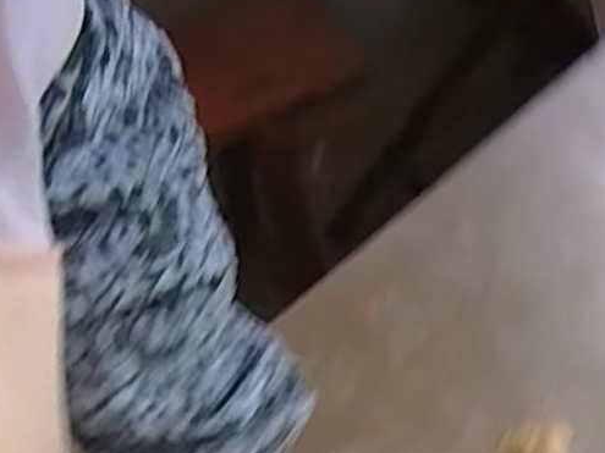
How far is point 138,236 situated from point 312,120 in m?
0.547

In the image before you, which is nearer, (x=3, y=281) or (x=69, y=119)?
(x=3, y=281)

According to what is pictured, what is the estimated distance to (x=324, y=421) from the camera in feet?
1.539

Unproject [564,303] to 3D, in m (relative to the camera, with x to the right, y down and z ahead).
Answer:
(0.164, 0.048, 0.516)

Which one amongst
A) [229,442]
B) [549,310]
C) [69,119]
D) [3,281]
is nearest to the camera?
[3,281]

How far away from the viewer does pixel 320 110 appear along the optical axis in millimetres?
876

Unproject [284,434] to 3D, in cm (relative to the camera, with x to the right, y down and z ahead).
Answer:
(-0.8, 9.4, 38.2)

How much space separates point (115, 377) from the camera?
359mm

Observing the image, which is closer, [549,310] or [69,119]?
[69,119]

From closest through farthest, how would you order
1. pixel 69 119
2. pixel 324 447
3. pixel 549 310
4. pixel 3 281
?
pixel 3 281
pixel 69 119
pixel 324 447
pixel 549 310

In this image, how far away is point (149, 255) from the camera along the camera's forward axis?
1.179 feet

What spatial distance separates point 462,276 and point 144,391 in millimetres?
229

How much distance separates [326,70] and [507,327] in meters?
0.425

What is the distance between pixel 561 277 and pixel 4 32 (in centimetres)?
39.9

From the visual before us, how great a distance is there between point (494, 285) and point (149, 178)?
0.258m

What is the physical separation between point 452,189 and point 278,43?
0.373 metres

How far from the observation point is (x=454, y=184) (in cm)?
55.3

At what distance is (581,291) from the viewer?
20.55 inches

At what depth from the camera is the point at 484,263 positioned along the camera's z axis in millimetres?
524

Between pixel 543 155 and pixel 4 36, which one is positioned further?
pixel 543 155

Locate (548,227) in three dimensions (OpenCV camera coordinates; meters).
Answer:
(0.162, 0.001, 0.542)

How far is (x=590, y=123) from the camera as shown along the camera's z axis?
0.597 m

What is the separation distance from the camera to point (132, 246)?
1.166 feet
